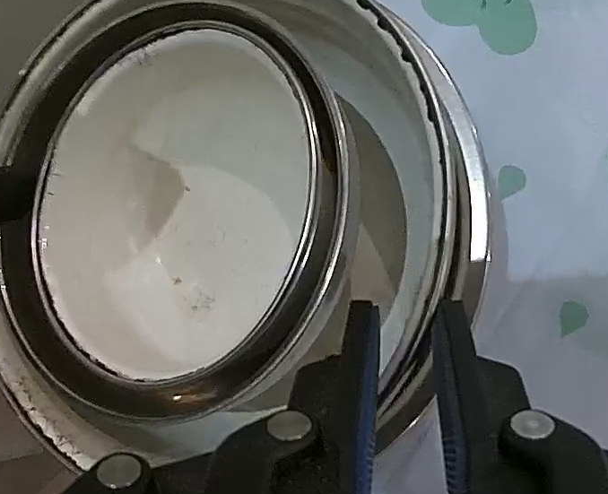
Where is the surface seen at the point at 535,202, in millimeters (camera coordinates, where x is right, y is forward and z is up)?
(90, 202, 16)

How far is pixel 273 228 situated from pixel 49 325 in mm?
81

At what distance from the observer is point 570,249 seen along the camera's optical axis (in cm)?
19.6

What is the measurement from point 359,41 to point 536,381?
14.3cm

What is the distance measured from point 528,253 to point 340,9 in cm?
12.1

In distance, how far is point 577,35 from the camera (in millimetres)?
200

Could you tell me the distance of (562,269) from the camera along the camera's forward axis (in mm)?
197

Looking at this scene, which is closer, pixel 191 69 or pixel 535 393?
pixel 191 69

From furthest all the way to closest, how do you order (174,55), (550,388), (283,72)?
(550,388) → (174,55) → (283,72)

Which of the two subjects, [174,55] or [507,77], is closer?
[174,55]

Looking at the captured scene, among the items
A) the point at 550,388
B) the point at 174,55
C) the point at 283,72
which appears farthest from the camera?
the point at 550,388

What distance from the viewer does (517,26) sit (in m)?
0.209

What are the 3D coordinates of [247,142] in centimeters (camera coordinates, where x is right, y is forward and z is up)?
(-1.8, 17.2, 3.3)

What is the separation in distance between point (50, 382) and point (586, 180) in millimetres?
206

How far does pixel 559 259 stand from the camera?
0.197 metres

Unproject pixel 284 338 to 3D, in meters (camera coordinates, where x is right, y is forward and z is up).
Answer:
(-0.005, 0.132, -0.022)

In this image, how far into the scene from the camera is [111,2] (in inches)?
6.44

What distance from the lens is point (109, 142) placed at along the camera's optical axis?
7.08 inches

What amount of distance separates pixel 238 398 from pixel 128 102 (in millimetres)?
103

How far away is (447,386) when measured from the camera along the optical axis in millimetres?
93

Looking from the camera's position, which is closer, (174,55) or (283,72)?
(283,72)

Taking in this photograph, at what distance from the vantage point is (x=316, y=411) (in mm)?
89

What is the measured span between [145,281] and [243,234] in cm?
3.9
